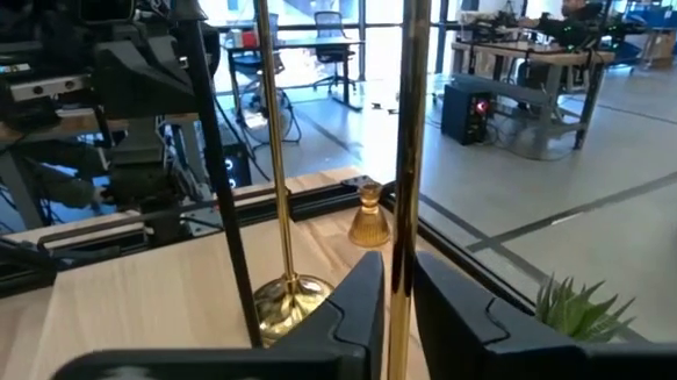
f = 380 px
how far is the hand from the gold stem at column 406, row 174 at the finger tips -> 3.4 cm
